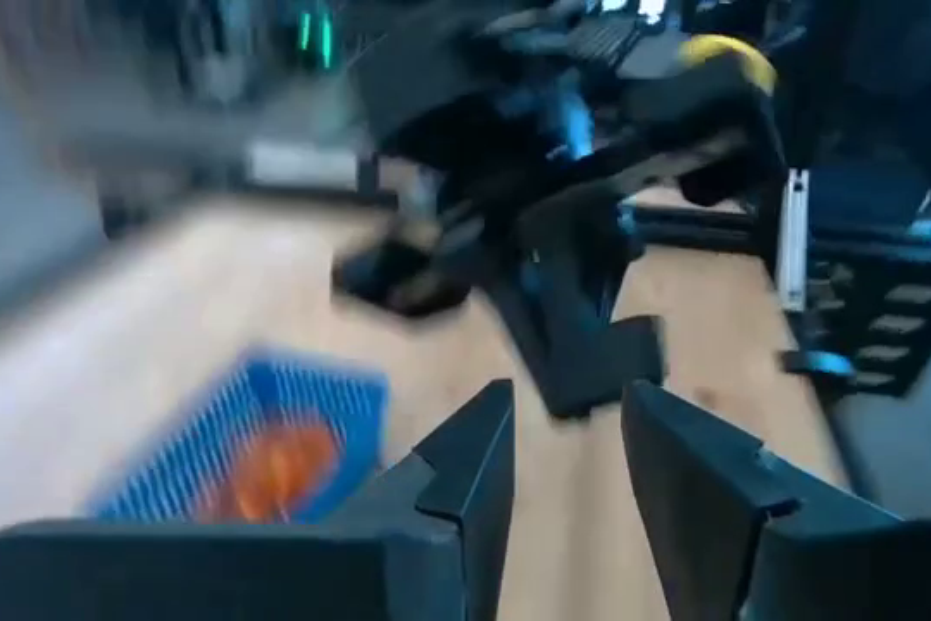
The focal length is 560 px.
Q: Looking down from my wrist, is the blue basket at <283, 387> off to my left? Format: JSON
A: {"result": true}
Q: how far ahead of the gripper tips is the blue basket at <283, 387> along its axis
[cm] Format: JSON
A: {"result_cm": 25.8}
